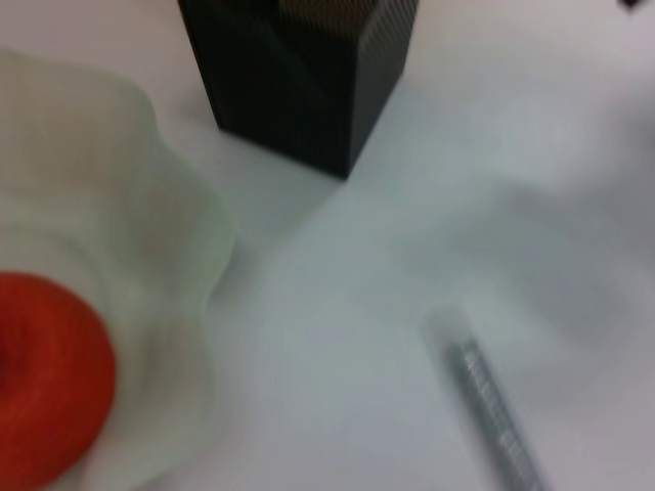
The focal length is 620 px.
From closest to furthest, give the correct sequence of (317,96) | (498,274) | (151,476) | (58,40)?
(151,476), (317,96), (498,274), (58,40)

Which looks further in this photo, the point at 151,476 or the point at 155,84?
the point at 155,84

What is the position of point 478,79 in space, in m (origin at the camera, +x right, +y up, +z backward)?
(0.082, 0.089, -0.328)

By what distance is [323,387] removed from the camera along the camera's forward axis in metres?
0.27

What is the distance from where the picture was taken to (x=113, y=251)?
0.945 feet

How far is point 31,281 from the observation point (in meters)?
0.25

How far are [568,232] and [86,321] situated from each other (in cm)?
21.9

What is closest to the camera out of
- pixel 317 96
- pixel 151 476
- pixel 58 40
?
pixel 151 476

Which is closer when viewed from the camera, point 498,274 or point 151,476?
point 151,476

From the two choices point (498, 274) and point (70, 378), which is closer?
point (70, 378)

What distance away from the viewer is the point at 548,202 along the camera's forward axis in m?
0.30

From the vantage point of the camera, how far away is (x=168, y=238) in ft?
0.89

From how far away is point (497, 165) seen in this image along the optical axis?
308 mm

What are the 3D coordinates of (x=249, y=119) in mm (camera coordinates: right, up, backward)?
(-33, 60, -291)

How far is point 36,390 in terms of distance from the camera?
8.73 inches

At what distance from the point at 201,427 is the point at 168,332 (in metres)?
0.05

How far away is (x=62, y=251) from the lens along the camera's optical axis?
0.955 feet

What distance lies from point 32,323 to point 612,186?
264 mm

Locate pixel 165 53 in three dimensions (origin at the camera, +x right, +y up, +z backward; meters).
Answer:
(-0.083, 0.105, -0.337)

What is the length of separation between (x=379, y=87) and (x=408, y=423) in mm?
148

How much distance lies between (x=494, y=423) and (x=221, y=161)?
0.18 m

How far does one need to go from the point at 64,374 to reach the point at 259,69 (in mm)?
139

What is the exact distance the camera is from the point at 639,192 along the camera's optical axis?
0.991ft
